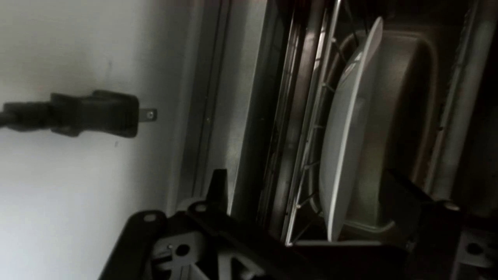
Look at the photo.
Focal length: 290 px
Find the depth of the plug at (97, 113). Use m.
roughly 0.106 m

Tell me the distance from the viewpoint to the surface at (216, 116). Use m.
roughly 0.189 m

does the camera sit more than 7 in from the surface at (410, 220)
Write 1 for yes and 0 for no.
0

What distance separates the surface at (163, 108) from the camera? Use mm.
roughly 169 mm

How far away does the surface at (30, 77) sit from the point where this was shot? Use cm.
roughly 10.5 cm

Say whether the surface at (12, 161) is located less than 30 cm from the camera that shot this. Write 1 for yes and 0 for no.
1

